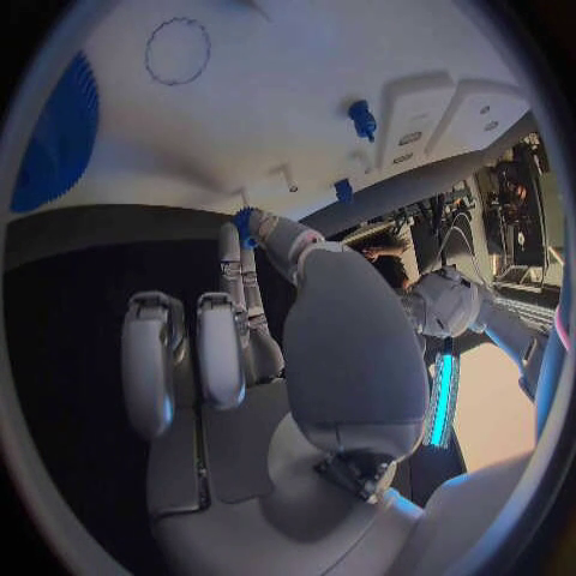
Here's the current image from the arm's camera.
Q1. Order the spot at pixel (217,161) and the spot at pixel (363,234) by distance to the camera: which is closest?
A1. the spot at pixel (217,161)

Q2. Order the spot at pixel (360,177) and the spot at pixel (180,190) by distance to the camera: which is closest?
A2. the spot at pixel (180,190)

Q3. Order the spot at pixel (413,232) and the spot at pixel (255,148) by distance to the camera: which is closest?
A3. the spot at pixel (255,148)

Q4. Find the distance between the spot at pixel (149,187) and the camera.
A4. 3.0 inches

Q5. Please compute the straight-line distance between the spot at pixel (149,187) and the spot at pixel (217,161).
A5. 1.9 inches

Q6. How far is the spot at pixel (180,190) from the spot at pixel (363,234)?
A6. 61.9 inches

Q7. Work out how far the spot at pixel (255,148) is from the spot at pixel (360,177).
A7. 5.9 inches

